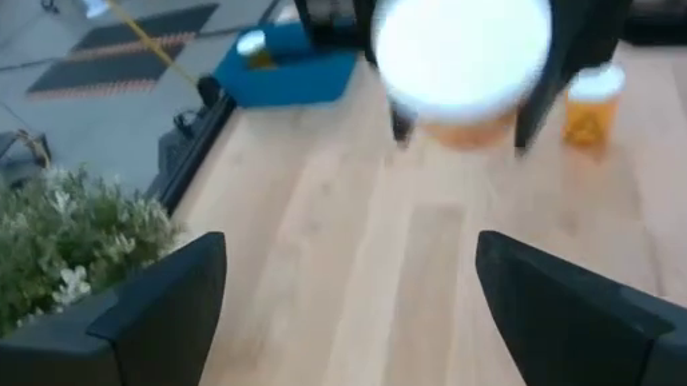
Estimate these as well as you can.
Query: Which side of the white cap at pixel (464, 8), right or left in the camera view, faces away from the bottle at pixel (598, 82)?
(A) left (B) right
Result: A
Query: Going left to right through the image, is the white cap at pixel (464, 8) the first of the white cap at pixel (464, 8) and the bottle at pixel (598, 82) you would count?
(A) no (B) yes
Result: B
